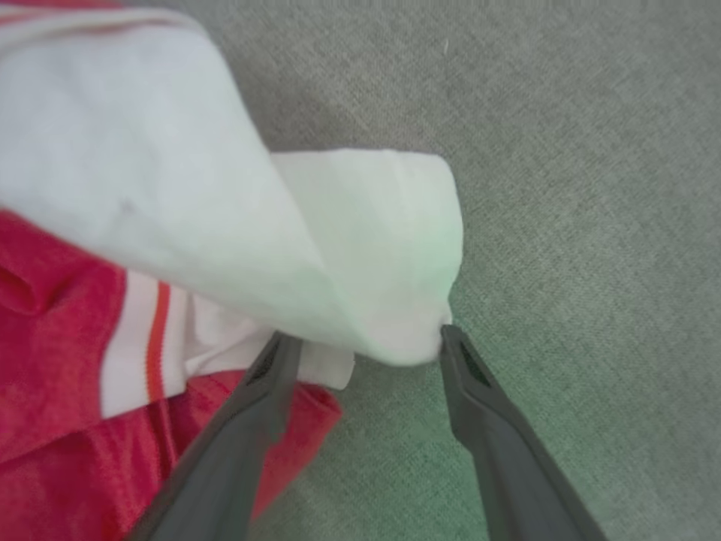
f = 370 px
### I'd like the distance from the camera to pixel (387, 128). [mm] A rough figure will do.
125

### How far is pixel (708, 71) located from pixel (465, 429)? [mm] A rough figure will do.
152

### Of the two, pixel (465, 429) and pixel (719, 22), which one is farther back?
pixel (719, 22)

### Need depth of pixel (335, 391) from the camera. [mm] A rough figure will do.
117

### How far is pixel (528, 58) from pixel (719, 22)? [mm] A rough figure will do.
77

